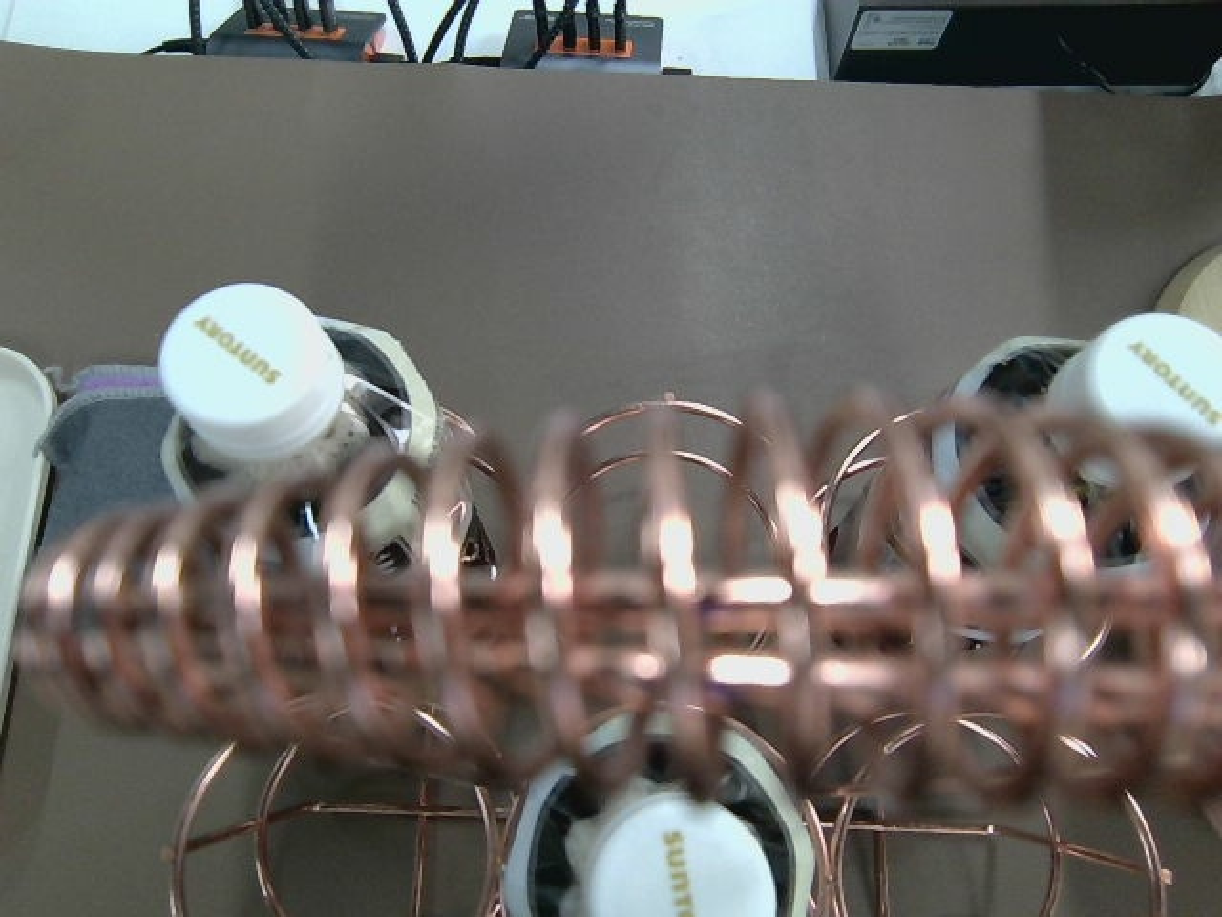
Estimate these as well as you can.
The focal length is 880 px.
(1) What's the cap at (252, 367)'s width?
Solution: It's about 3.0 cm across.
